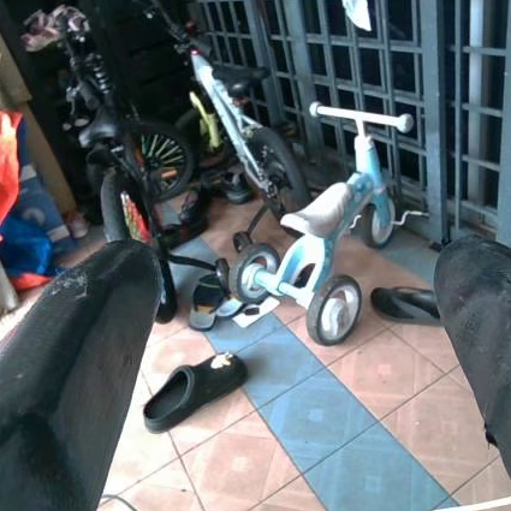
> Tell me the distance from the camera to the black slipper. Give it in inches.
43.1 in
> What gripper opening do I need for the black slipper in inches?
4.2 in
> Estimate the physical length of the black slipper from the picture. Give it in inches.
10.0 in
